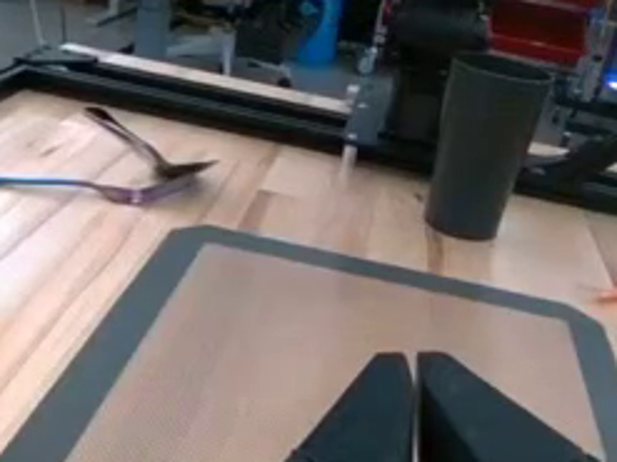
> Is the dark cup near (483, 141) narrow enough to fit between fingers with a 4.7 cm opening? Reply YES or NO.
NO
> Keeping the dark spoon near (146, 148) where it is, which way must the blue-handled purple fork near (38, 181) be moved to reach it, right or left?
right
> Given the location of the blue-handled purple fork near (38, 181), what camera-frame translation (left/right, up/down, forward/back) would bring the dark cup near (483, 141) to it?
left 32.2 cm / down 3.2 cm / back 2.3 cm
